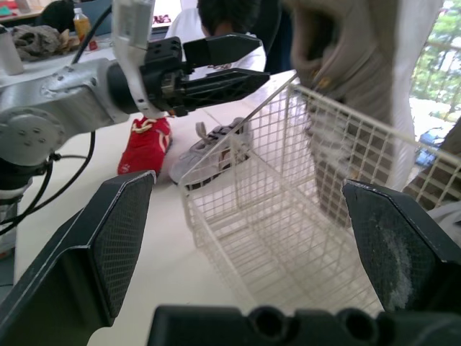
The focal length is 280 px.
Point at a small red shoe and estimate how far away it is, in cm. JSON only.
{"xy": [149, 140], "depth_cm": 48.8}
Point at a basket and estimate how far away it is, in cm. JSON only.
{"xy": [266, 210], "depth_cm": 38.4}
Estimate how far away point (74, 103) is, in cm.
24.0
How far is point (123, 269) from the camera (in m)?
0.073
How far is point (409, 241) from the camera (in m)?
0.066
